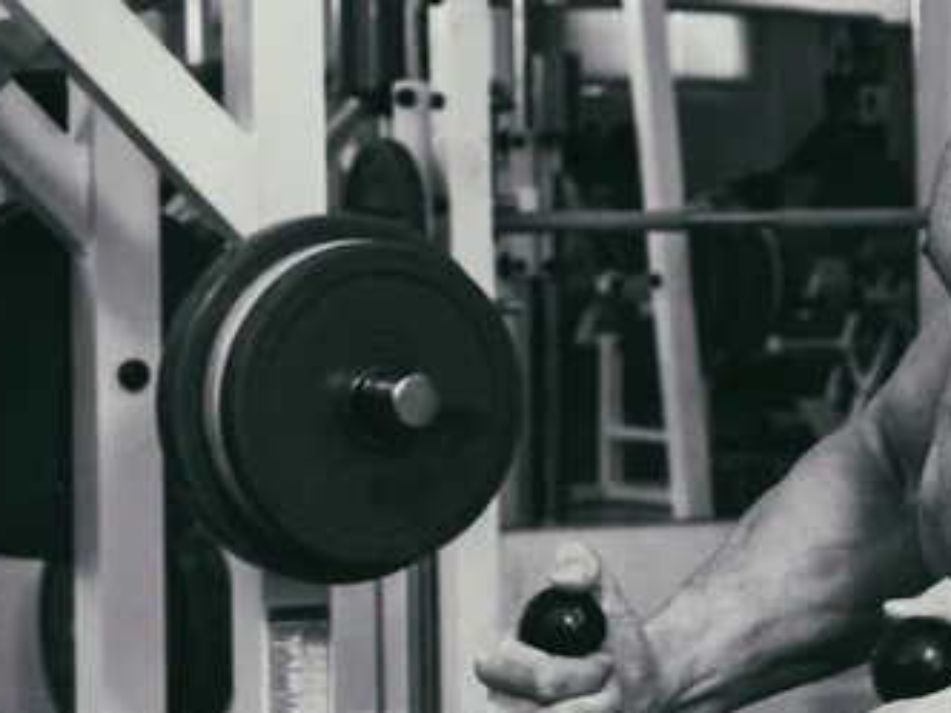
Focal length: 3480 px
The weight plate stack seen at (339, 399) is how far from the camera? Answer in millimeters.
In this image, the depth of the weight plate stack seen at (339, 399) is roughly 3176 mm.
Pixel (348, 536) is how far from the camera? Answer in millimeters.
In this image, the depth of pixel (348, 536) is roughly 3188 mm.
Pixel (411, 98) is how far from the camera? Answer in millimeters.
In this image, the depth of pixel (411, 98) is roughly 4019 mm.
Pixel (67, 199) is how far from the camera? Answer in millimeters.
In this image, the depth of pixel (67, 199) is roughly 3494 mm.
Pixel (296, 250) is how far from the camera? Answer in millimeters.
In this image, the depth of pixel (296, 250) is roughly 3178 mm.
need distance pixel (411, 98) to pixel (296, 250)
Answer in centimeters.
As the crow flies, pixel (411, 98) to pixel (296, 250) is 87.8 cm.
